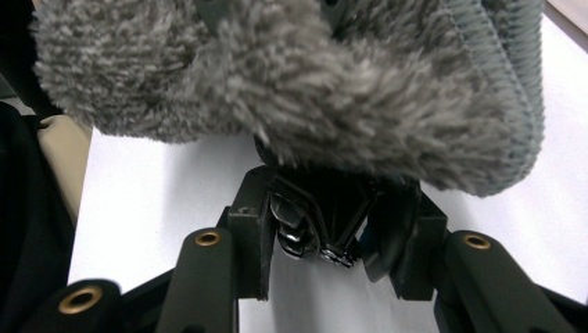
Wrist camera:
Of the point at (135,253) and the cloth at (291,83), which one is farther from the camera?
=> The point at (135,253) is further.
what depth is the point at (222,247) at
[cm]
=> Estimated at 6.3 centimeters.
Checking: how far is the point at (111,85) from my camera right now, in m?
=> Its depth is about 0.078 meters.
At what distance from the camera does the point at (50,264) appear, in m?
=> Maybe 0.194 meters.
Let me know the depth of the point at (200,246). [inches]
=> It's 2.5 inches away.
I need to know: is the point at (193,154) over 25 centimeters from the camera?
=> No
